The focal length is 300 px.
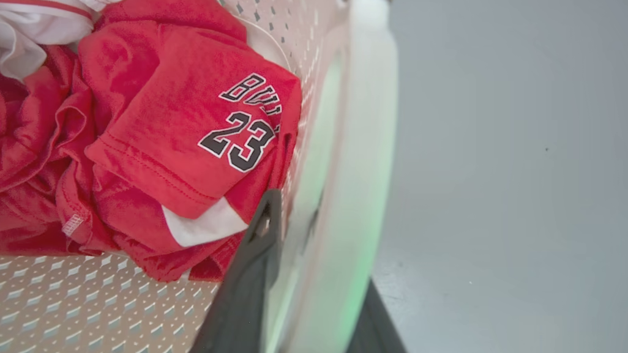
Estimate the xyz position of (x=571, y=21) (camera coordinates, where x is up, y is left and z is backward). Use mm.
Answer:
(124, -206, -249)

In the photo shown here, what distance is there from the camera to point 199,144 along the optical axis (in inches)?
6.68

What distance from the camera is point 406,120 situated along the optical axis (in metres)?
0.256

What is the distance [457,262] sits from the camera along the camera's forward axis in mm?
269

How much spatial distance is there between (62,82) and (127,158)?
2.46 inches

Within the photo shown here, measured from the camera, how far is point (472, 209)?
0.868 feet

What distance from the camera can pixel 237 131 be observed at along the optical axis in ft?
0.561

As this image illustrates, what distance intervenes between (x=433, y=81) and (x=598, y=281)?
23.1cm

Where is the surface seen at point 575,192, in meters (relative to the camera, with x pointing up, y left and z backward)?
(-0.014, -0.220, -0.264)

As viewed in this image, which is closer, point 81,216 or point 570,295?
point 81,216

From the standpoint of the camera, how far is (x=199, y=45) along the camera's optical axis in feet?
0.567

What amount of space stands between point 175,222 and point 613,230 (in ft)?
1.159

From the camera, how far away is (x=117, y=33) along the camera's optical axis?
169 mm

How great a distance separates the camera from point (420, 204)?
26.3cm

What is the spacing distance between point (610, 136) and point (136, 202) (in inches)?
14.42

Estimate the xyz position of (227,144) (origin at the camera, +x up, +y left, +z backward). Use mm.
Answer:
(18, 49, -170)

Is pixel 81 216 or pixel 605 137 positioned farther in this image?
pixel 605 137

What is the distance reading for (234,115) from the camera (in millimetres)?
172

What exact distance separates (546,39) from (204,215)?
0.294 metres

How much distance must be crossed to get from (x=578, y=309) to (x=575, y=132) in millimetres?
158

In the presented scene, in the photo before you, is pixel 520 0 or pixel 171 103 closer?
pixel 171 103
